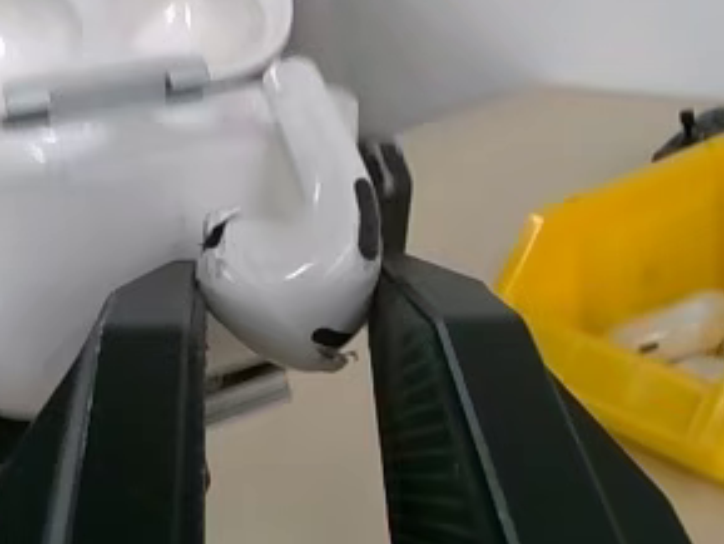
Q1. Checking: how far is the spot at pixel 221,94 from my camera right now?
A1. Approximately 11.8 cm

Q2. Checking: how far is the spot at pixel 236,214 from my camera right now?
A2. Approximately 10.4 cm

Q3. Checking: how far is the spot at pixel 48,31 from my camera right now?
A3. Approximately 11.4 cm

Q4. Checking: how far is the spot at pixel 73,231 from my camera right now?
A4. Approximately 10.8 cm

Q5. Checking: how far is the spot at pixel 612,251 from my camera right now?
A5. Approximately 44.2 cm

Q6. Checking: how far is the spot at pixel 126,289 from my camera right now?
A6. Approximately 8.5 cm

